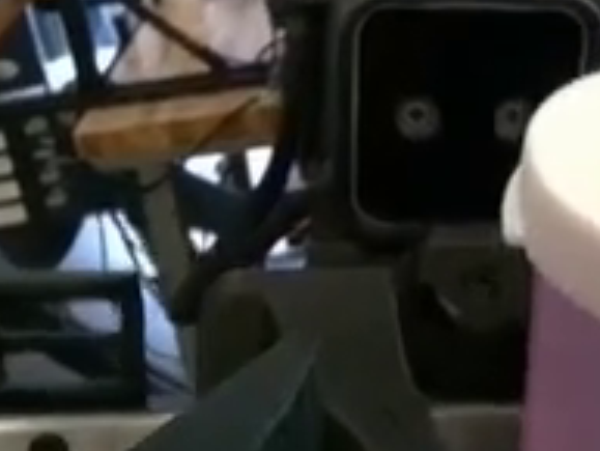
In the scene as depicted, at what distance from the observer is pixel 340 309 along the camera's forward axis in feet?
0.479

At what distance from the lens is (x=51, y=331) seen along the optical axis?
0.175 metres

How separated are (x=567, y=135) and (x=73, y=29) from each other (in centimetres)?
176.7

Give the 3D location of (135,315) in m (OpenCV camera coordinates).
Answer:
(-0.027, 0.015, 0.175)

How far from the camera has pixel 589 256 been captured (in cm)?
6.1

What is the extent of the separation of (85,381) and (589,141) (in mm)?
124

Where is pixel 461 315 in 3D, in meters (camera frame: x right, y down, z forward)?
(0.028, 0.015, 0.172)

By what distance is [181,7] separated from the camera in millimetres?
2223

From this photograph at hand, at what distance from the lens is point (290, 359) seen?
0.101m

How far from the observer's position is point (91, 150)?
1657mm

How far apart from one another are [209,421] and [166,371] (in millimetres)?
99

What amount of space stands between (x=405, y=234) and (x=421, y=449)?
0.254 ft

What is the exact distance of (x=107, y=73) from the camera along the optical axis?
187.6cm

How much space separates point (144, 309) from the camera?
7.73 inches

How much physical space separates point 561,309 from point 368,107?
120 millimetres

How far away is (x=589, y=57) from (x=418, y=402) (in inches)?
3.45

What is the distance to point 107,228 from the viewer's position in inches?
71.30

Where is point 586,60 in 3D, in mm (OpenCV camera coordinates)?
(53, -31, 183)
